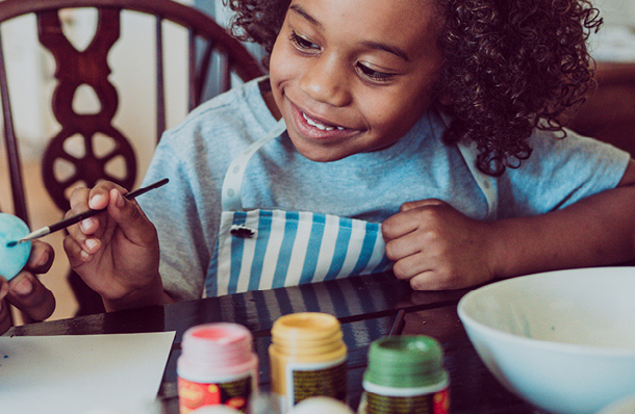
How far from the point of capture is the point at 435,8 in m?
1.22

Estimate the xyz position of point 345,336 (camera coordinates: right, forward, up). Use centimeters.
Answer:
(2, 93, -10)

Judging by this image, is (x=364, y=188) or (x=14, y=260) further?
(x=364, y=188)

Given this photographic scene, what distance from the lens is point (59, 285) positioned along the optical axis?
3238 millimetres

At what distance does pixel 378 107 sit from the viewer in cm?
119

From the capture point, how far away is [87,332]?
95 centimetres

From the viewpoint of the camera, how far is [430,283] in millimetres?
1077

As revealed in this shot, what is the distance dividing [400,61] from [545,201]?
252mm

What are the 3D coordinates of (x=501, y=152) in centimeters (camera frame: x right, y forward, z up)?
(20, 127, 6)

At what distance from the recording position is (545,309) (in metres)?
0.92

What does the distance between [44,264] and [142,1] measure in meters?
0.58

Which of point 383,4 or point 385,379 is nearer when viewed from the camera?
point 385,379

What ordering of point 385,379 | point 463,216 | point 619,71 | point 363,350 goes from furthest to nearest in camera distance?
1. point 619,71
2. point 463,216
3. point 363,350
4. point 385,379

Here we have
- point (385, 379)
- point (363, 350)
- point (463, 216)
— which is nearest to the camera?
point (385, 379)

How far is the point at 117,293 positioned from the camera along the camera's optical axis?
1.10 meters

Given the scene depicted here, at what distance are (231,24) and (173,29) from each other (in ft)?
5.97

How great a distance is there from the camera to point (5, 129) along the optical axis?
143 centimetres

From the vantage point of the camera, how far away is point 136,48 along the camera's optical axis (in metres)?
3.67

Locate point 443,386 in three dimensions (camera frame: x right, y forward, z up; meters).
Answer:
(0.07, 0.69, -0.10)

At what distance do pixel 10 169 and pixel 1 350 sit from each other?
1.76 ft

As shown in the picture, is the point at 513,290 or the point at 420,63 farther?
the point at 420,63

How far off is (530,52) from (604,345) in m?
0.46

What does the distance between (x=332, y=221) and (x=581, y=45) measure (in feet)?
1.32
